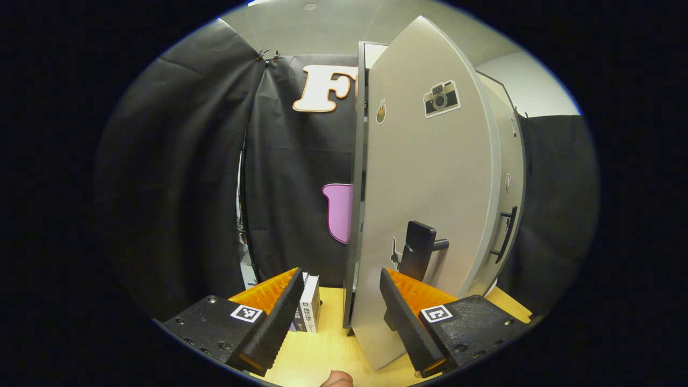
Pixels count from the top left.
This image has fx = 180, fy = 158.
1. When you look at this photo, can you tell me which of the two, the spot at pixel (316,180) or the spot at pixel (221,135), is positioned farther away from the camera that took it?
The spot at pixel (316,180)
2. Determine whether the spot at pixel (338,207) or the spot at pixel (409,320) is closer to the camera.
The spot at pixel (409,320)
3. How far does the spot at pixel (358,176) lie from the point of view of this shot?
0.317 metres
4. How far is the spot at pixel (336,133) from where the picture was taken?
0.634 metres
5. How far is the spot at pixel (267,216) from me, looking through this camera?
0.656 metres
